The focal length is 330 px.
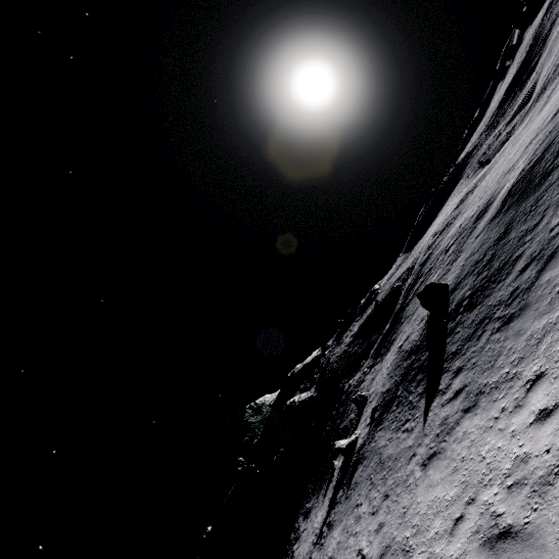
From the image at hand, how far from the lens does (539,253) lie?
9026 millimetres

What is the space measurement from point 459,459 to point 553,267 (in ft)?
16.6

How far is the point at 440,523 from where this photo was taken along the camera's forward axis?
587cm

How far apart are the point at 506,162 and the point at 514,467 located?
2195 cm

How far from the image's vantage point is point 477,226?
700 inches

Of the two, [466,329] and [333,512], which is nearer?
[466,329]

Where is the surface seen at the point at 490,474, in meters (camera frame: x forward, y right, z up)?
(5.38, 3.54, -3.27)

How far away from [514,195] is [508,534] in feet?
46.6

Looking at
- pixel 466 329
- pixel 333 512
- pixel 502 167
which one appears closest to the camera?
pixel 466 329

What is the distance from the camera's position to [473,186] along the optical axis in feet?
98.6

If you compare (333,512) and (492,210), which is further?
(492,210)

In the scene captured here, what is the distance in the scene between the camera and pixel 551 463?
166 inches

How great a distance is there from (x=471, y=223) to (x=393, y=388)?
1094 cm

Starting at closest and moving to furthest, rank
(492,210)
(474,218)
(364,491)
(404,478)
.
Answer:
(404,478)
(364,491)
(492,210)
(474,218)

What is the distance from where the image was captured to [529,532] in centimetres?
384

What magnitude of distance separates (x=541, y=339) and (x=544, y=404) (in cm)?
196

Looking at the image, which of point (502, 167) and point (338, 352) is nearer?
point (502, 167)

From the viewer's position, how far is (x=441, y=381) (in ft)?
34.8

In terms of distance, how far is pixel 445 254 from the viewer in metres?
21.6

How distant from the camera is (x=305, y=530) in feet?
72.4

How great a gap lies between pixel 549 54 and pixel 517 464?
43.7 m

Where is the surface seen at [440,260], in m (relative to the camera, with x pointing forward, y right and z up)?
(22.05, 10.98, 1.29)

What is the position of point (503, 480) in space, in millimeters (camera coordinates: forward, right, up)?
(4940, 3457, -3097)
